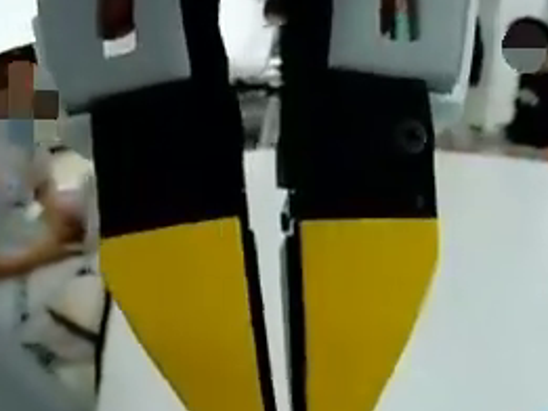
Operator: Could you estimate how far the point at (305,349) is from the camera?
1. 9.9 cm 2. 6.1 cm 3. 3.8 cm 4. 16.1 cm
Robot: 2
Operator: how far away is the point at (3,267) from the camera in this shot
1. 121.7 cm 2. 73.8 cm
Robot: 2
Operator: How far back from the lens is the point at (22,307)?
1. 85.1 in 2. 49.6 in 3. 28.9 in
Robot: 3
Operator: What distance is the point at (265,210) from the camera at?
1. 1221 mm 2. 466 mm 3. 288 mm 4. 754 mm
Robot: 2
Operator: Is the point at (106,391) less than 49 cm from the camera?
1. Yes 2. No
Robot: 1
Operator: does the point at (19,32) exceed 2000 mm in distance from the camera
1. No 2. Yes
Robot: 2
